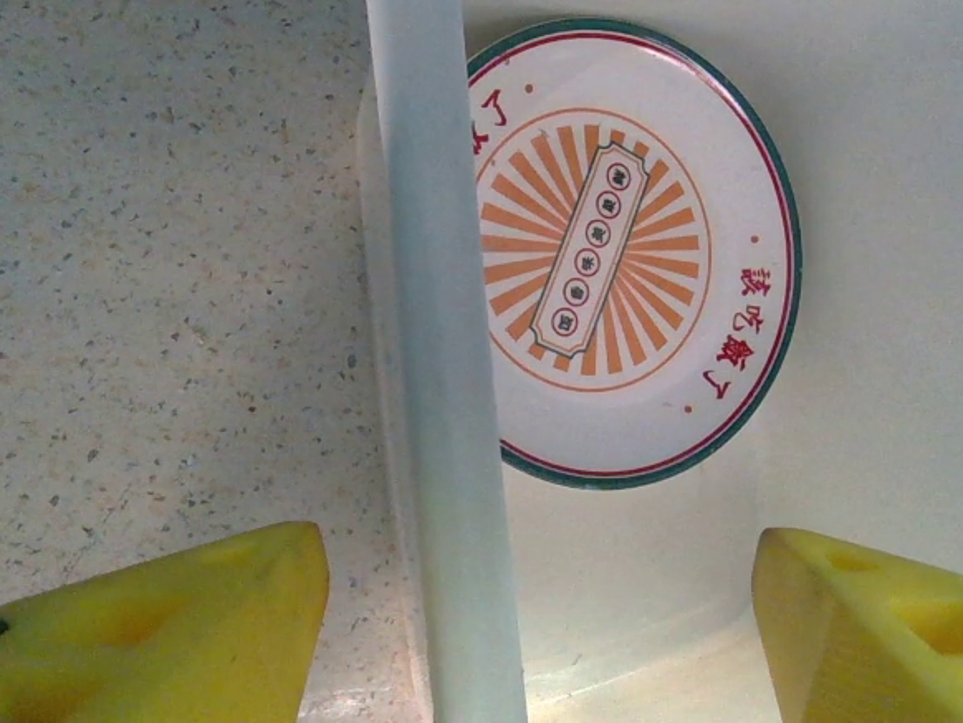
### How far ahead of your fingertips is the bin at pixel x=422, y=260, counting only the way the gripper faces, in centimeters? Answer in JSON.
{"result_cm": 1.7}

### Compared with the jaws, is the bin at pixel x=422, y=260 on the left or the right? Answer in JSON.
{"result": "left"}

